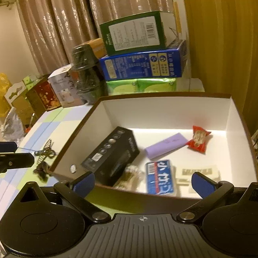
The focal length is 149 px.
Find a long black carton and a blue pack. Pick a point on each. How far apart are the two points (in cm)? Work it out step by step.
Long black carton: at (112, 155), depth ≈ 28.5 cm
Blue pack: at (159, 177), depth ≈ 27.7 cm
Difference across the image ≈ 10.2 cm
Depth difference = 28.5 − 27.7 = 0.8 cm
Total distance = √(difference across the image² + depth difference²) = √(10.2² + 0.8²) = 10.2 cm
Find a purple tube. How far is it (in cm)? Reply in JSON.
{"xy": [165, 146], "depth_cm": 34.1}
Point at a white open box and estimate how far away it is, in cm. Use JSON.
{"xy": [163, 111], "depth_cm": 36.7}
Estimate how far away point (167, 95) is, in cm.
33.2
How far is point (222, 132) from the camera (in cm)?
35.7
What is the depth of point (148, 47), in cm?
38.5
